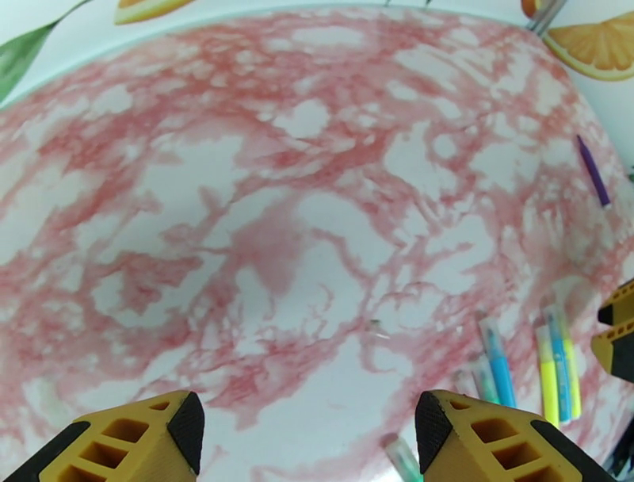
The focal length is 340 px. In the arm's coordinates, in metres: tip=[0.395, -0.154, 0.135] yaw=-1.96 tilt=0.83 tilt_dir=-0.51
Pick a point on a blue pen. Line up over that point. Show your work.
Blue pen: pixel (491, 337)
Spot straight below the gripper: (285, 382)
Error right in the image ≈ 0.170 m
Error up in the image ≈ 0.024 m
Image right, in the arm's axes = (cos(yaw), sin(yaw)) = (cos(-1.96), sin(-1.96)) = (-0.379, -0.925)
Image up, in the arm's axes = (-sin(yaw), cos(yaw)) = (0.925, -0.379)
Move = error right × image right + error up × image up = 0.170 × (-0.379, -0.925) + 0.024 × (0.925, -0.379) = (-0.042, -0.166) m
New position = tip + move = (0.395, -0.154) + (-0.042, -0.166) = (0.353, -0.320) m
Distance to move = √((-0.042)² + (-0.166)²) = 0.171 m
Already lined up (within 0.02 m)? 0.171 ≥ 0.02, so no
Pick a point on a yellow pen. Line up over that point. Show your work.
Yellow pen: pixel (547, 362)
Spot straight below the gripper: (285, 382)
Error right in the image ≈ 0.242 m
Error up in the image ≈ -0.009 m (measured in the arm's xy plane; from this camera angle, the point appears above the landing spot)
Image right, in the arm's axes = (cos(yaw), sin(yaw)) = (cos(-1.96), sin(-1.96)) = (-0.379, -0.925)
Image up, in the arm's axes = (-sin(yaw), cos(yaw)) = (0.925, -0.379)
Move = error right × image right + error up × image up = 0.242 × (-0.379, -0.925) + (-0.009) × (0.925, -0.379) = (-0.100, -0.220) m
New position = tip + move = (0.395, -0.154) + (-0.100, -0.220) = (0.295, -0.374) m
Distance to move = √((-0.100)² + (-0.220)²) = 0.242 m
Already lined up (within 0.02 m)? 0.242 ≥ 0.02, so no
